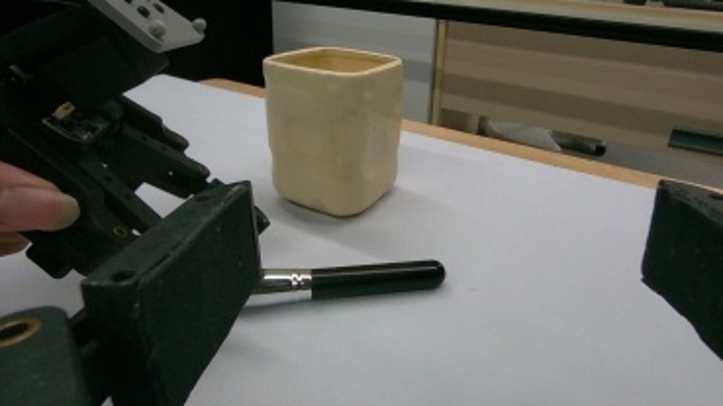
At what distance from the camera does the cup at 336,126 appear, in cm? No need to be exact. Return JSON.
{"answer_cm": 28}
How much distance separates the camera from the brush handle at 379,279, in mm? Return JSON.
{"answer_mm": 244}
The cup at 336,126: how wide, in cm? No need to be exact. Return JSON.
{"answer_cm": 10}
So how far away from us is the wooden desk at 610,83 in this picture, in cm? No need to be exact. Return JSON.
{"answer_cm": 133}
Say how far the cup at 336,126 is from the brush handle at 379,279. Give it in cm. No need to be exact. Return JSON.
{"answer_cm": 10}
